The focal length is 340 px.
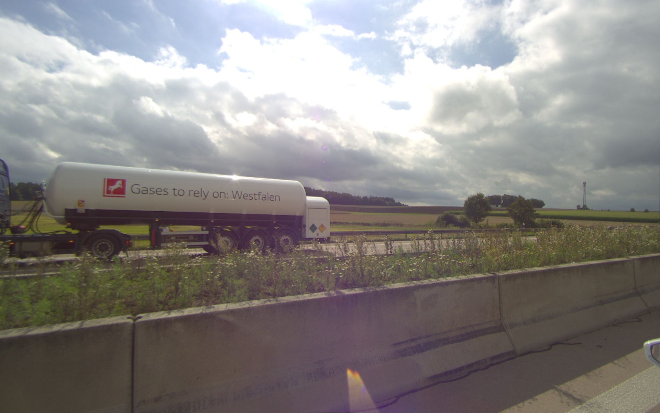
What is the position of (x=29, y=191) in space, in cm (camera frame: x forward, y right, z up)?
(1053, -944, 53)

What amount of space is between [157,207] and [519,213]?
242 ft

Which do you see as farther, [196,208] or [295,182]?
[295,182]

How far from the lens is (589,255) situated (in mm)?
5462

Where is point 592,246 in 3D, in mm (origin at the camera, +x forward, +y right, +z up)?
(5390, 4145, -567)

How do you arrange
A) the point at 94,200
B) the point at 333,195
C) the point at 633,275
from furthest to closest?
the point at 333,195 → the point at 94,200 → the point at 633,275

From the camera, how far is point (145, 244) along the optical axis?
3.89 m

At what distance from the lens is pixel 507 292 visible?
12.8 ft

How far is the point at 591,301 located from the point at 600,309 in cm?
17

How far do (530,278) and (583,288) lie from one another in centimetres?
133

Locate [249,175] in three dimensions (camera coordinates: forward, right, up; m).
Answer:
(14.81, -3.65, 1.41)

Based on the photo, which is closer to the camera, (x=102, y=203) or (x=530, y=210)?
(x=102, y=203)

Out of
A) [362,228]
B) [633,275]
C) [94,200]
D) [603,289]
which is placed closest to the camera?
[603,289]

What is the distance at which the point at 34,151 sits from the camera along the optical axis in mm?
10718

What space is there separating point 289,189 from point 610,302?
39.8 feet

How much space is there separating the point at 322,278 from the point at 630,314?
5.09 metres

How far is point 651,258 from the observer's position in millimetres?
6111

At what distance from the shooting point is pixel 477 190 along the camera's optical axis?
72.4 meters

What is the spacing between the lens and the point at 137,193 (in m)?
12.2

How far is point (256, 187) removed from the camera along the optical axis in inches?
571

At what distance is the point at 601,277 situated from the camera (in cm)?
501

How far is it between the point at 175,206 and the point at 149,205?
86 cm
